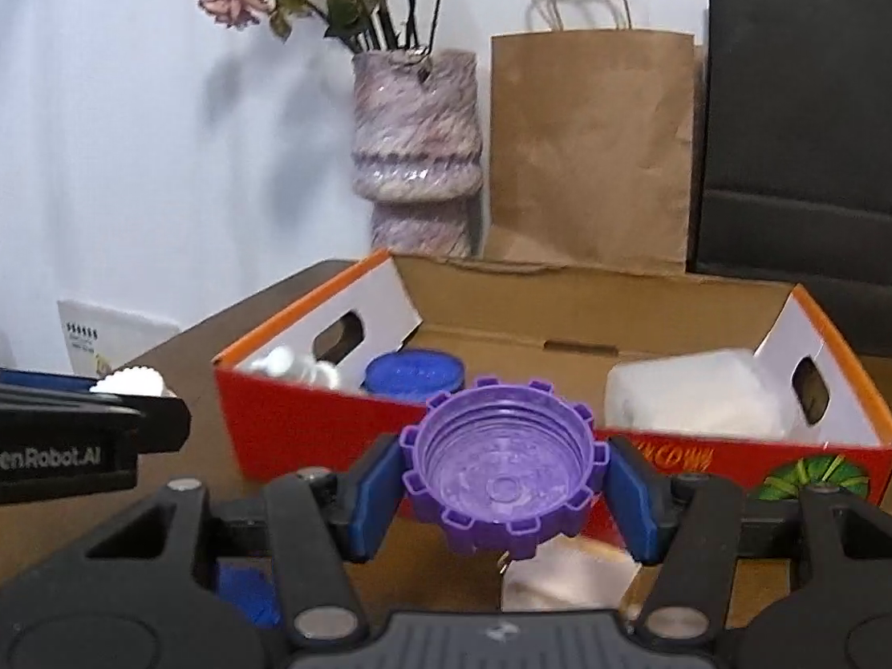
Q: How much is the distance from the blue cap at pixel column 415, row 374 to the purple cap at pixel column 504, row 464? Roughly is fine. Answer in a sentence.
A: Going straight from the blue cap at pixel column 415, row 374 to the purple cap at pixel column 504, row 464 covers 254 millimeters.
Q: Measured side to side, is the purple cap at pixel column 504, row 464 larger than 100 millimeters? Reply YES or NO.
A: NO
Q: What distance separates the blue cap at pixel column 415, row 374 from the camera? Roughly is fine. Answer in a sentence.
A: Relative to the camera, the blue cap at pixel column 415, row 374 sits at a depth of 388 millimeters.
